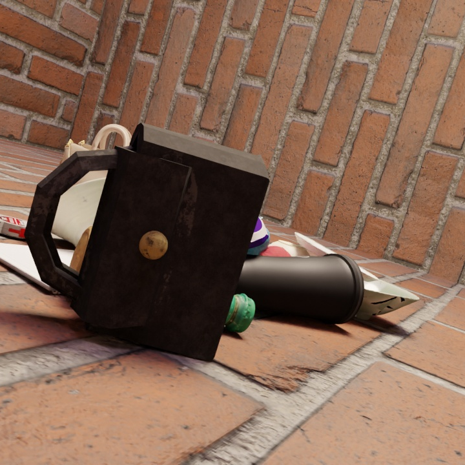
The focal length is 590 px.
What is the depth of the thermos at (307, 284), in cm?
84.5
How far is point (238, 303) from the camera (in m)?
0.619
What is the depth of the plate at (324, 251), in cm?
99.0
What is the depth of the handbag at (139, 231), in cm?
54.4
